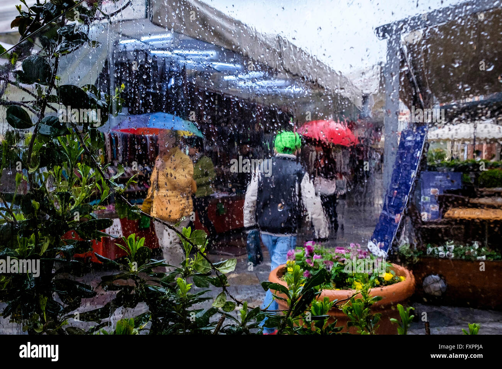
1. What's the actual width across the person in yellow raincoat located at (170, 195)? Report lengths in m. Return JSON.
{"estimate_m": 0.52}
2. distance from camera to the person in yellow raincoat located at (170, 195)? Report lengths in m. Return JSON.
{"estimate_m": 4.97}
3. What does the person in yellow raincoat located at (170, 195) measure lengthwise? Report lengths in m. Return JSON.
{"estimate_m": 1.57}
